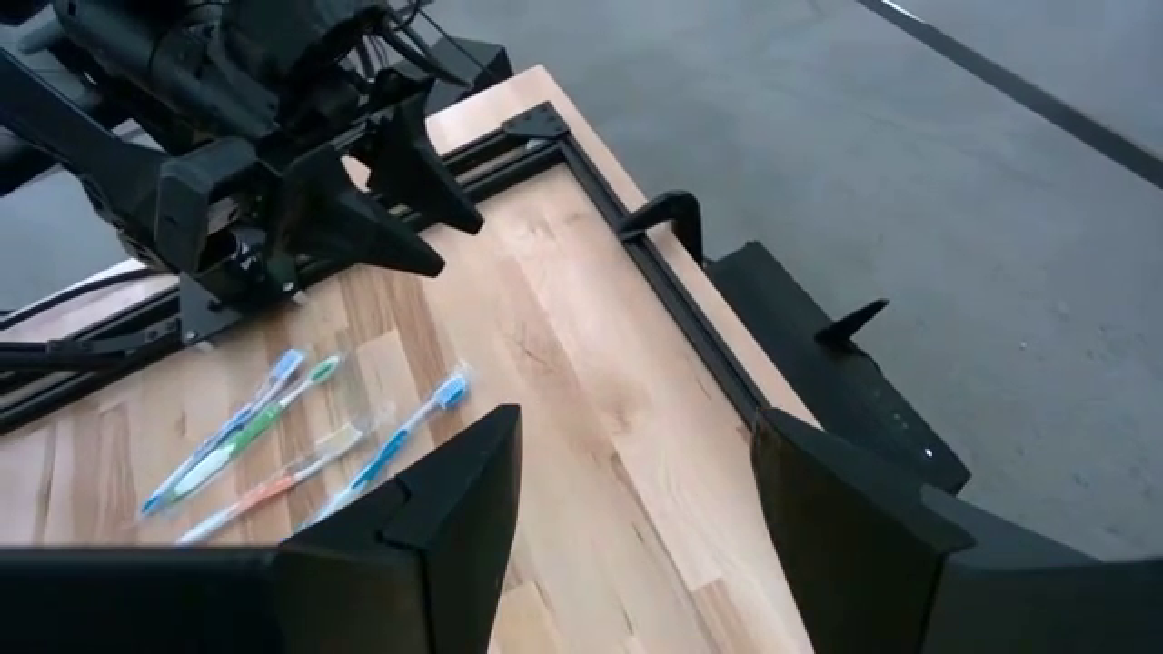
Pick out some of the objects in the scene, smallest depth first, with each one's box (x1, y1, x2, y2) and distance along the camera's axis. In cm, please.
- blue toothbrush: [298, 371, 469, 530]; 50.3 cm
- green toothbrush: [165, 356, 342, 505]; 54.8 cm
- blue toothbrush: [140, 349, 305, 516]; 55.4 cm

